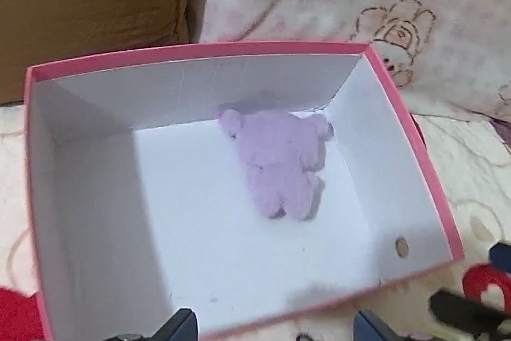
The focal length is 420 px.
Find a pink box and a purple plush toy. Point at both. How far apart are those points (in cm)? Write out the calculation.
Pink box: at (147, 225), depth ≈ 33.1 cm
Purple plush toy: at (277, 144), depth ≈ 36.1 cm
Offset across the image ≈ 12.8 cm
Depth offset = 36.1 − 33.1 = 3.0 cm
Distance = √(offset across the image² + depth offset²) = √(12.8² + 3.0²) = 13.1 cm
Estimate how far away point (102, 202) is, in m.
0.33
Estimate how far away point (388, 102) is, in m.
0.33
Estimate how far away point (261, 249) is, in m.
0.35
